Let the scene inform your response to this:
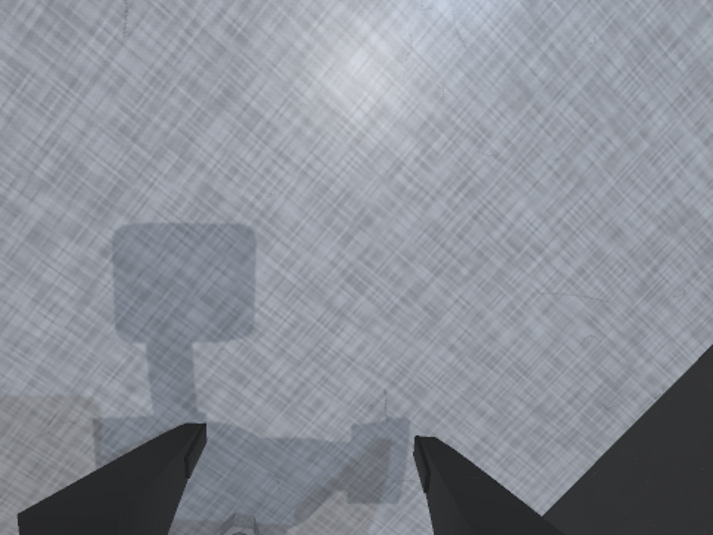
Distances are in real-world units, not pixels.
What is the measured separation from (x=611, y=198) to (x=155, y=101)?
156mm

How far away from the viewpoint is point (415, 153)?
0.482 feet

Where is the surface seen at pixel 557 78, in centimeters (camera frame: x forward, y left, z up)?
(15.0, -6.5, 6.2)

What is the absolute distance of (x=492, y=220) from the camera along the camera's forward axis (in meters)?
0.156

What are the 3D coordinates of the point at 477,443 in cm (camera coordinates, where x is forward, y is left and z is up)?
(17.4, -4.6, -6.8)

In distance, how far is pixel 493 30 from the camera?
143 mm

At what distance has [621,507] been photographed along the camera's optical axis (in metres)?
1.180

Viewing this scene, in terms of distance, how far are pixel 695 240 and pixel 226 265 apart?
16.9cm

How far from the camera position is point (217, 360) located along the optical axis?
0.493ft

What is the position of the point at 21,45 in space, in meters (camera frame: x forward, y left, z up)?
(0.121, 0.098, 0.065)

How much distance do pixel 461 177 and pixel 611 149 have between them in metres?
0.053

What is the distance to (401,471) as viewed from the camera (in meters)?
0.171

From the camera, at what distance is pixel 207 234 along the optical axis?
141mm

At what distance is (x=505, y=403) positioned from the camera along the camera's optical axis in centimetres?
17.2

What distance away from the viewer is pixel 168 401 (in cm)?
15.0

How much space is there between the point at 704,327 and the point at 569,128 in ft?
0.315
